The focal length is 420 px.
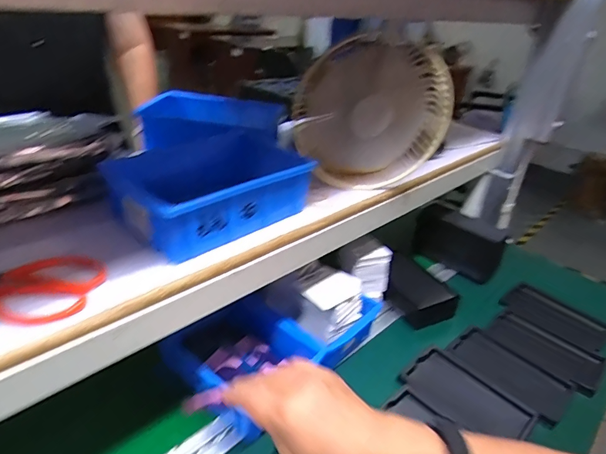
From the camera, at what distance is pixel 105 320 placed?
337 millimetres

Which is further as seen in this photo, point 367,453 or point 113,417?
point 113,417

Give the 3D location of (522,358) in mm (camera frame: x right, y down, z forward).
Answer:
(333, 200, 639)

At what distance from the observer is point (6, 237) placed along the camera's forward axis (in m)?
0.432

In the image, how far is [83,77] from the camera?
0.810 m

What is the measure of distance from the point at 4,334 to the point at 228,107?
0.462 meters

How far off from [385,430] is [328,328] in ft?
0.852

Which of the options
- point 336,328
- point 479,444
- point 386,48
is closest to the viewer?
point 479,444

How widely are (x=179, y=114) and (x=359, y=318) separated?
1.371ft

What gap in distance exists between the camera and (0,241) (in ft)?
1.402

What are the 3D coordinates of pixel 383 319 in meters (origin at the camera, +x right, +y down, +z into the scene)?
(0.133, 0.153, 0.693)

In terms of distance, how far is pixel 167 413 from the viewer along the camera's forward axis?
631 mm

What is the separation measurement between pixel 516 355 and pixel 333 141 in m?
0.430

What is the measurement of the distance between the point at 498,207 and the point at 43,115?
83.7cm

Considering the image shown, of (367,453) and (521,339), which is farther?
(521,339)

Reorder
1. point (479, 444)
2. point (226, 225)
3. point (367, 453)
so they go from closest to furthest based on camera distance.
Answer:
point (367, 453) → point (479, 444) → point (226, 225)

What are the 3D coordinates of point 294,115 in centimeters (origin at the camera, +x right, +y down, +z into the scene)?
(-1.1, -14.2, 53.4)

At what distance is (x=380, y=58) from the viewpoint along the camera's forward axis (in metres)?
0.517

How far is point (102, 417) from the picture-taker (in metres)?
0.597

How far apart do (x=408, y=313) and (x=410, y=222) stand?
0.207 meters

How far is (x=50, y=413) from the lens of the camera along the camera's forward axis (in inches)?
22.33

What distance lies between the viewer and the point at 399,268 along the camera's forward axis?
0.722 m

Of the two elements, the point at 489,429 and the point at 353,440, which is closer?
the point at 353,440
